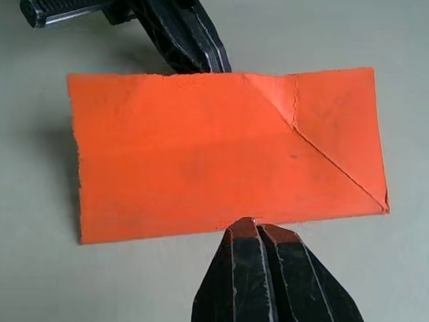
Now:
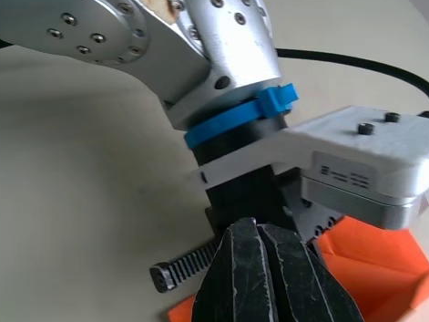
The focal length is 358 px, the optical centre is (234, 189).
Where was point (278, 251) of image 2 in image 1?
on the gripper
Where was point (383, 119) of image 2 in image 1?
moved
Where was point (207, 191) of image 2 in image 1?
moved
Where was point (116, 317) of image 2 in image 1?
out of view
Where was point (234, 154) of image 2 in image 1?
moved
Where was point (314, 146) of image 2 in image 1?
moved
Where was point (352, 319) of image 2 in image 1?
on the gripper
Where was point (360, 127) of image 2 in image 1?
moved
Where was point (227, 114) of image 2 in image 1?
moved
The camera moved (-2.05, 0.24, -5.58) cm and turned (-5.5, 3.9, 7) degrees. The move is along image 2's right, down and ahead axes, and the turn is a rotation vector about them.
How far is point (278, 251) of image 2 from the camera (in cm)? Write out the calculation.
Same point in image 1: it moves with the camera, so can't triangulate
Estimated depth ≈ 7.5 cm
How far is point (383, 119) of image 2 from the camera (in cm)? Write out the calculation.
Same point in image 1: it moved, so can't triangulate
Estimated depth ≈ 12.6 cm
